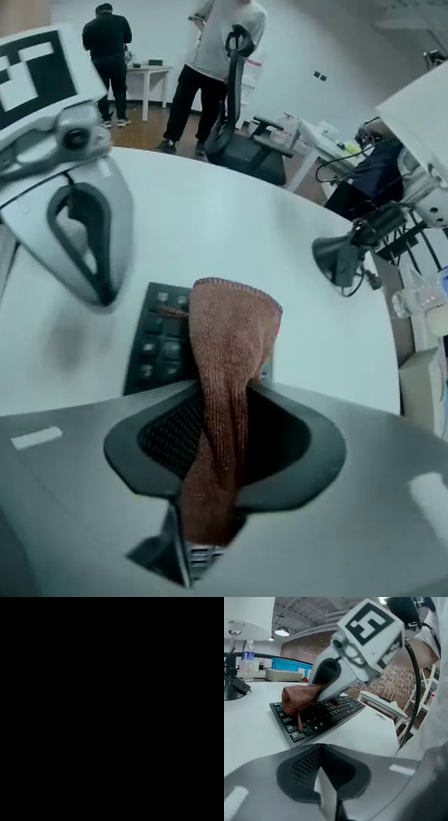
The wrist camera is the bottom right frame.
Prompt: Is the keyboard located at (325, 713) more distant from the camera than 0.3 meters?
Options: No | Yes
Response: No

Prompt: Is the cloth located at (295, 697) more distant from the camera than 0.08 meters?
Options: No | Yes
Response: Yes

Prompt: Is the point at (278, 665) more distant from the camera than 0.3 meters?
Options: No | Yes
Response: Yes

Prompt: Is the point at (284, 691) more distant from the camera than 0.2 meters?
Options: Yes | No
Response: No

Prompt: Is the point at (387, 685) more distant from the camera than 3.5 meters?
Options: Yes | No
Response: No

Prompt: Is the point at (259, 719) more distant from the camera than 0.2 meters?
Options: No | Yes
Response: No

